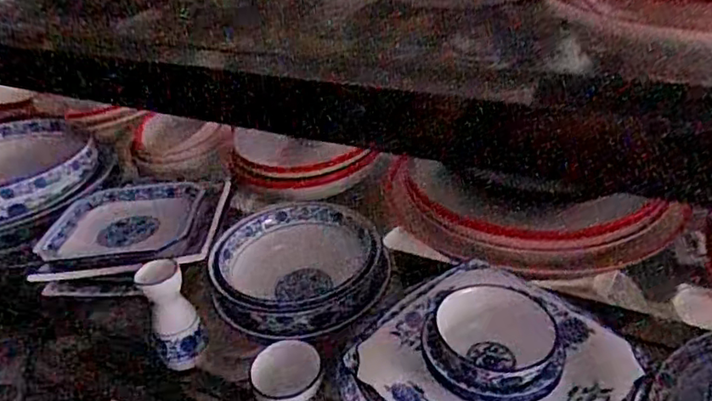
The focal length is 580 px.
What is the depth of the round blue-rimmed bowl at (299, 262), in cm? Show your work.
Edges: (206, 270), (392, 270)
Real size ≈ 21.4 cm
Size in the image = 392 - 206 = 186 px
Distance = focal length * real size / size in the image = 580 * 21.4 / 186 = 66.7 cm
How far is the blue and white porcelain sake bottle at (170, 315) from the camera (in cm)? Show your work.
Edges: (154, 260), (189, 369)
Real size ≈ 12.6 cm
Size in the image = sqrt((189 - 154)^2 + (369 - 260)^2) = 114 px
Distance = focal length * real size / size in the image = 580 * 12.6 / 114 = 64.1 cm
